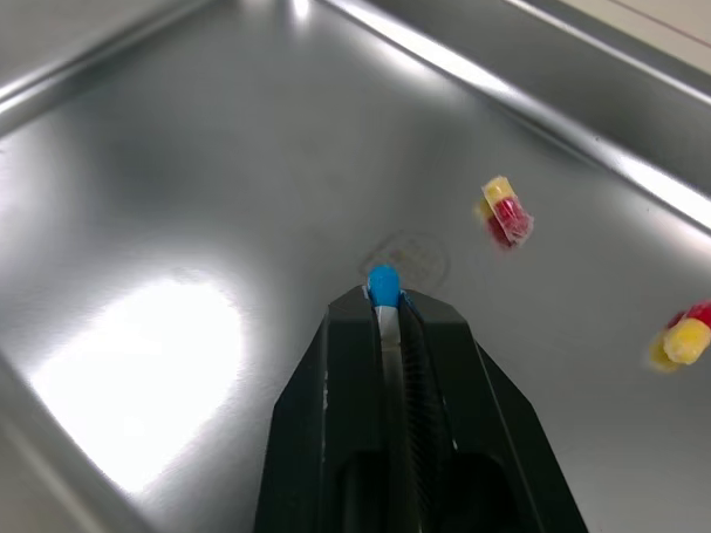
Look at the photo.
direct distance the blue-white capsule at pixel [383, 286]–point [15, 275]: 9.1 cm
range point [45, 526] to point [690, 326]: 15.1 cm
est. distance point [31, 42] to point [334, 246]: 11.7 cm
